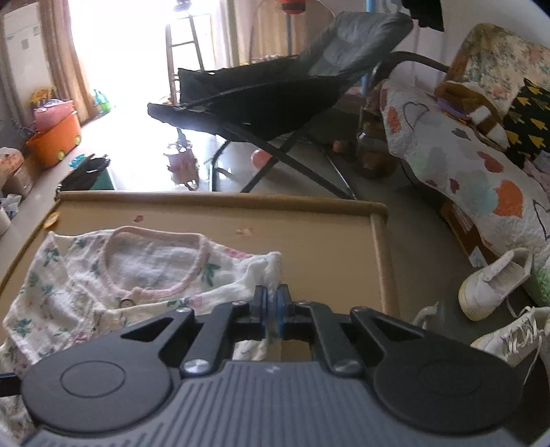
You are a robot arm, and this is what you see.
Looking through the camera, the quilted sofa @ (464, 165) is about 20.4 inches away.
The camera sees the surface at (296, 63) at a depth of 34.5 inches.
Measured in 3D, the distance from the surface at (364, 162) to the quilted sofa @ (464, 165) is 21.9 inches.
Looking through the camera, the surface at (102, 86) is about 83.6 inches away.
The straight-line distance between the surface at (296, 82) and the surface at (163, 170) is 35.4 inches.
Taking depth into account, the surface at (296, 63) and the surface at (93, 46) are 103.5 inches apart.
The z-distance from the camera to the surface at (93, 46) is 67.9 inches.
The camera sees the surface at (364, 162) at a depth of 41.3 inches.
